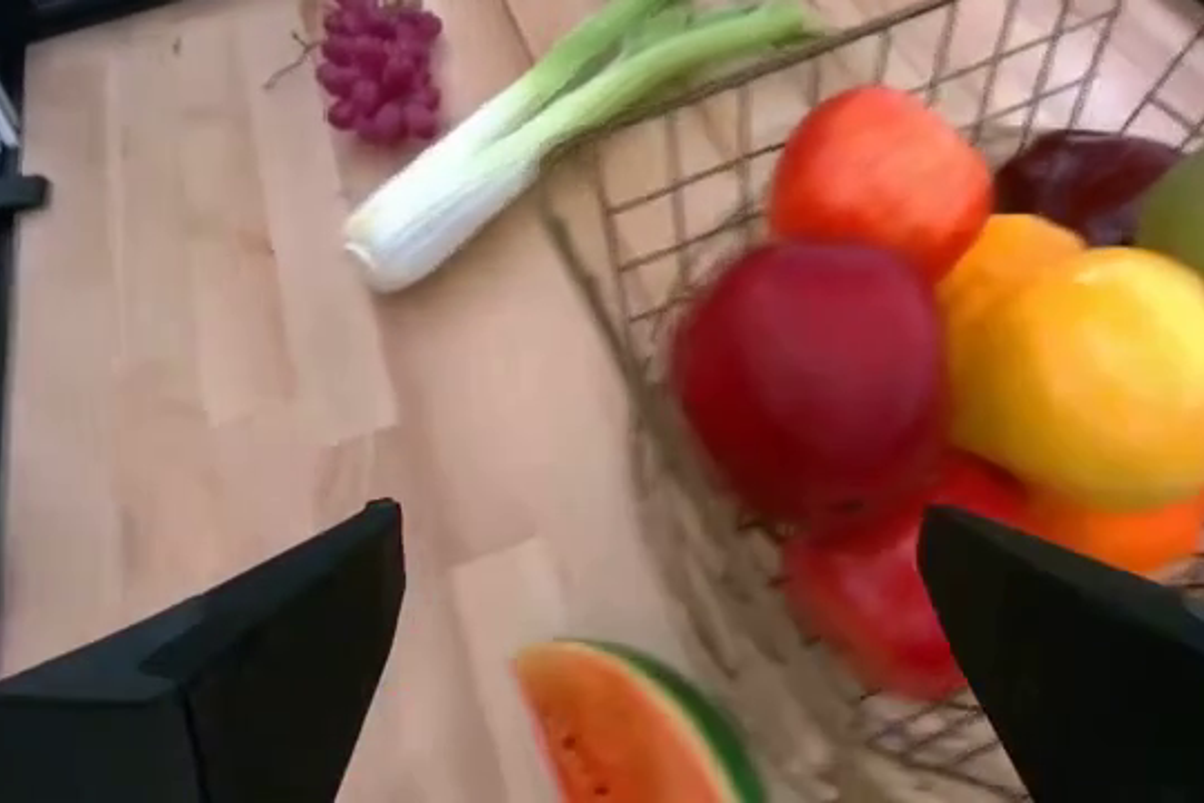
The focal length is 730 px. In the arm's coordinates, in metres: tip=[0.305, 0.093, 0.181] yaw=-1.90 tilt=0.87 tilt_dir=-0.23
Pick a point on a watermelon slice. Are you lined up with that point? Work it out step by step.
Watermelon slice: at (643, 746)
Spot straight below the gripper: (690, 691)
Offset right in the picture ≈ -0.017 m
Offset up in the picture ≈ -0.018 m
Picture right, in the arm's axes = (cos(yaw), sin(yaw)) = (cos(-1.90), sin(-1.90)) = (-0.323, -0.946)
Picture up, in the arm's axes = (-sin(yaw), cos(yaw)) = (0.946, -0.323)
Move = offset right × picture right + offset up × picture up = -0.017 × (-0.323, -0.946) + (-0.018) × (0.946, -0.323) = (-0.012, 0.022) m
New position = tip + move = (0.305, 0.093) + (-0.012, 0.022) = (0.293, 0.115) m
Length of the move = √((-0.012)² + 0.022²) = 0.025 m
Lined up (within 0.02 m)? 0.025 ≥ 0.02, so no
